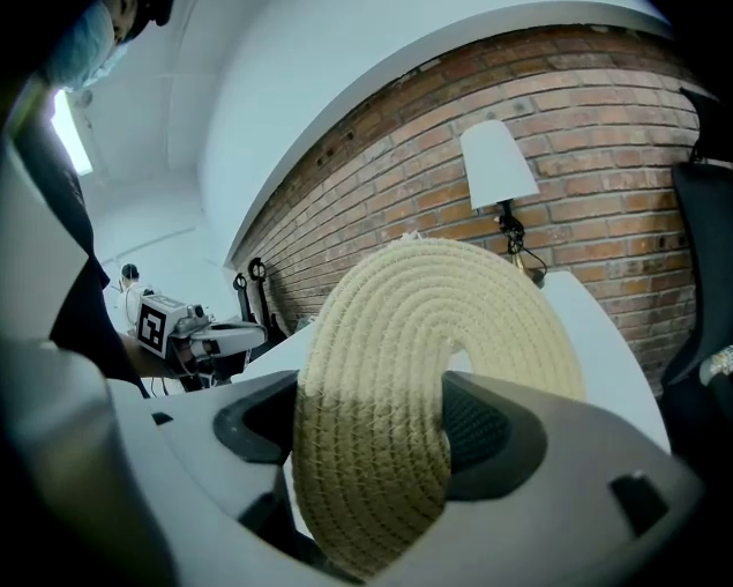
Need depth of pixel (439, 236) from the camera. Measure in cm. It's about 51.3 cm away.
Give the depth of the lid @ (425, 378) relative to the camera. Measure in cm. Approximately 8.8 cm.
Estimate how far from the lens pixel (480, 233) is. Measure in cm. Somewhere near 43.6 cm.
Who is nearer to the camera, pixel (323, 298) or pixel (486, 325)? Going with pixel (486, 325).
